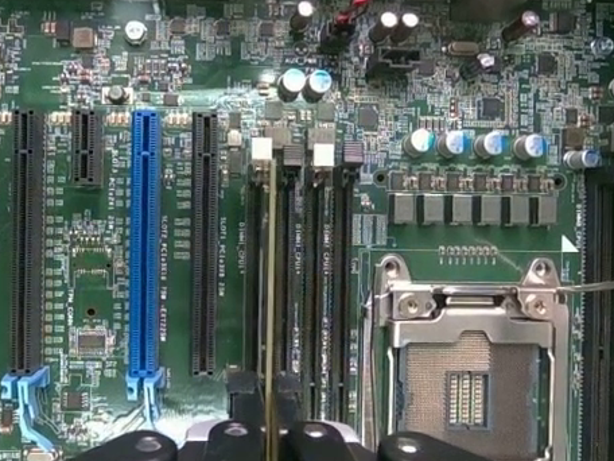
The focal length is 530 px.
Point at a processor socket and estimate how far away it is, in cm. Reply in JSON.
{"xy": [475, 353], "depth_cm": 19.0}
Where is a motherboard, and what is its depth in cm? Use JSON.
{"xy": [171, 198], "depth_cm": 18.9}
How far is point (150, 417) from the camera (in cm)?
17.4
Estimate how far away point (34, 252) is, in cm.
18.5
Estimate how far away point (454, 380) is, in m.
0.190
